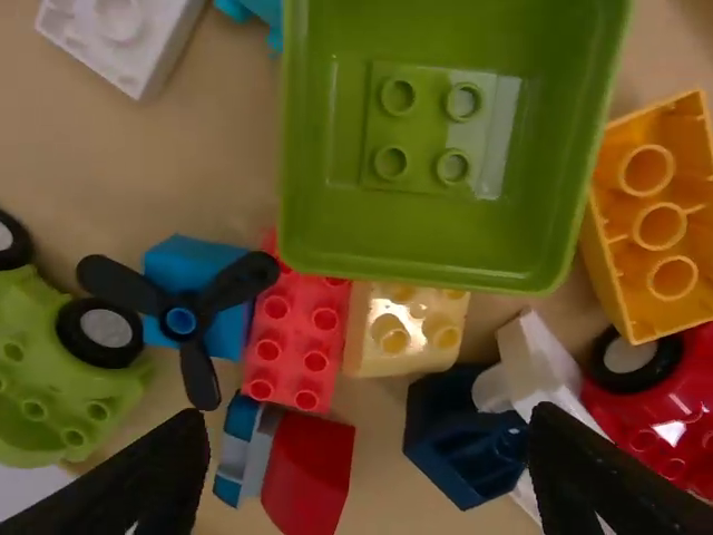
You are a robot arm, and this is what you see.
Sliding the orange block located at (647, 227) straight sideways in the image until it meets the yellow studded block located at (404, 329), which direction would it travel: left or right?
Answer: left
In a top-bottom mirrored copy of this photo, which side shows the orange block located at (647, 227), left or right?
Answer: right
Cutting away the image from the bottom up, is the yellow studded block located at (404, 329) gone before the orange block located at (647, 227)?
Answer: yes
